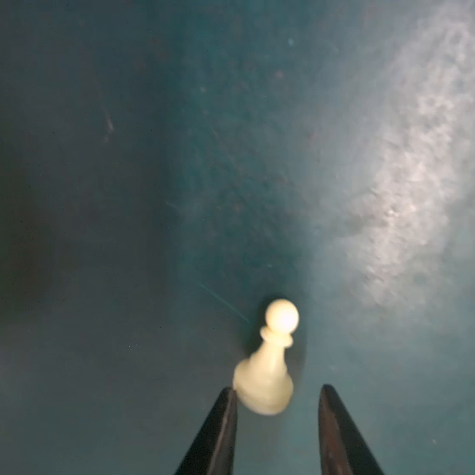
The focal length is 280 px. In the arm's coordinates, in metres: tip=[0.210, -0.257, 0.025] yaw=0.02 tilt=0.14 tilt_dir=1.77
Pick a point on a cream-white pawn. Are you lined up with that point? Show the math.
Cream-white pawn: at (263, 383)
Spot straight below the gripper: (278, 398)
Offset right in the image ≈ -0.005 m
Offset up in the image ≈ 0.005 m
Image right, in the arm's axes = (cos(yaw), sin(yaw)) = (cos(0.02), sin(0.02)) = (1.000, 0.020)
Image up, in the arm's axes = (-sin(yaw), cos(yaw)) = (-0.020, 1.000)
Move = offset right · image right + offset up · image up = -0.005 · (1.000, 0.020) + 0.005 · (-0.020, 1.000) = (-0.005, 0.005) m
New position = tip + move = (0.210, -0.257) + (-0.005, 0.005) = (0.205, -0.252) m
Length of the move = √((-0.005)² + 0.005²) = 0.007 m
Lined up (within 0.02 m)? 0.007 < 0.02, so yes
